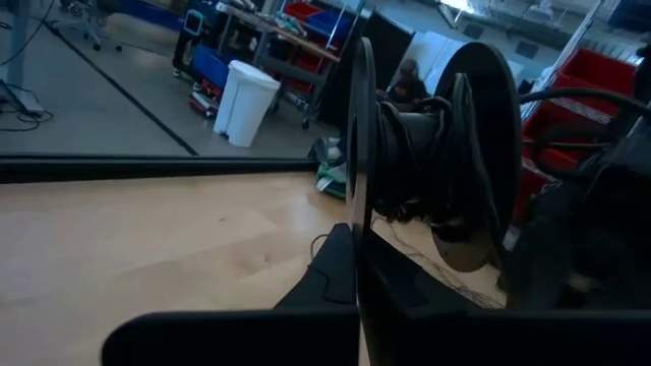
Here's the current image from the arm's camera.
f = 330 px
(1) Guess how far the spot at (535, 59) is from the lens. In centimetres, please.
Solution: 398.0
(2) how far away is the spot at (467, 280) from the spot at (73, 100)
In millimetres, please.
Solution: 2838
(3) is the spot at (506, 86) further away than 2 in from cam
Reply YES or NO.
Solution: YES
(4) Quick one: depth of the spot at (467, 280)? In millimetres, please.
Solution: 469
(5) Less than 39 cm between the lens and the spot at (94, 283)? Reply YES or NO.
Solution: YES
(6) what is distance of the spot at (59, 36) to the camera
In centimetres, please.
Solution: 347.0
